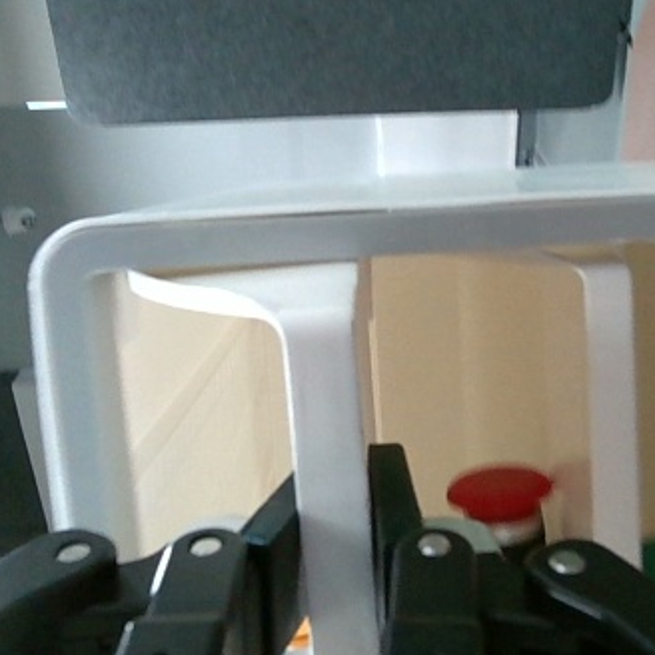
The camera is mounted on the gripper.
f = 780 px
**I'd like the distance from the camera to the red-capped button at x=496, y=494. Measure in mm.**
approx. 277 millimetres

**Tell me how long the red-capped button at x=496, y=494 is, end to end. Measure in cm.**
approx. 3.6 centimetres

